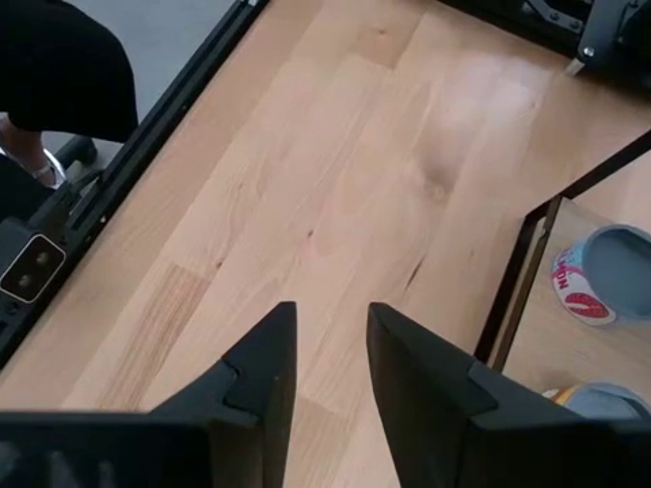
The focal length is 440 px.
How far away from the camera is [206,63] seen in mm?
385

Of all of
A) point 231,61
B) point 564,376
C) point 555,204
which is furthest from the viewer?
point 231,61

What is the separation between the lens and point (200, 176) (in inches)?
13.81

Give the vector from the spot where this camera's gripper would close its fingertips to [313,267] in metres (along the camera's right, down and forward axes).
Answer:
(-0.011, 0.000, 0.230)

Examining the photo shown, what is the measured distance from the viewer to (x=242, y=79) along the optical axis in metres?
0.388

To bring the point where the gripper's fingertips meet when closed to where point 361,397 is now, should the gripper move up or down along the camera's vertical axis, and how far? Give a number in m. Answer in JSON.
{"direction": "down", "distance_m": 0.092}

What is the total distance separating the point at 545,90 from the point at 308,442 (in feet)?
1.262

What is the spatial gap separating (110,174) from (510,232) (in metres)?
0.332

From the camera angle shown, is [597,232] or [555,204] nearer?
[597,232]

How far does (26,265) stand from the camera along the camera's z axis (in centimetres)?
26.5

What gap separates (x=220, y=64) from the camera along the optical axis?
1.295 feet

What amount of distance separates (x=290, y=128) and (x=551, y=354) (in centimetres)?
26.4

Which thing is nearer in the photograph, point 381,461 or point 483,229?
point 381,461

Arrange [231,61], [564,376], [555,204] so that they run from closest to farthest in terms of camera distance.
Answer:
[564,376]
[555,204]
[231,61]

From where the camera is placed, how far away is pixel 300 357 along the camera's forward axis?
31.6 cm

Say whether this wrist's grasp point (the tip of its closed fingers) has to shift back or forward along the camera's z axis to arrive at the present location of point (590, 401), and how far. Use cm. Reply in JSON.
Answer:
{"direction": "forward", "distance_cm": 15.0}

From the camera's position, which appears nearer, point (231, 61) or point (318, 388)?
point (318, 388)

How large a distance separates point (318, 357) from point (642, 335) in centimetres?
22.8

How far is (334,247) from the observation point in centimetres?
34.8

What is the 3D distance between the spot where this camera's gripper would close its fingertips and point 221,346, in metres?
0.222

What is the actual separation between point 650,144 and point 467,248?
0.155 metres

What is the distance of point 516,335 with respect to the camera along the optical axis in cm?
30.4

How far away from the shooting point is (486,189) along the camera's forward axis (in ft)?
1.266

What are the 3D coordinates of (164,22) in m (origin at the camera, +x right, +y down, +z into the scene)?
(-0.470, -0.646, 1.225)

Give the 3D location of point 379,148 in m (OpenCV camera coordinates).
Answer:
(0.046, -0.083, 0.384)

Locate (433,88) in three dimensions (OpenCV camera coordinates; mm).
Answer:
(99, -145, 414)

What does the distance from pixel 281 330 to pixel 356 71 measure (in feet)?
1.229
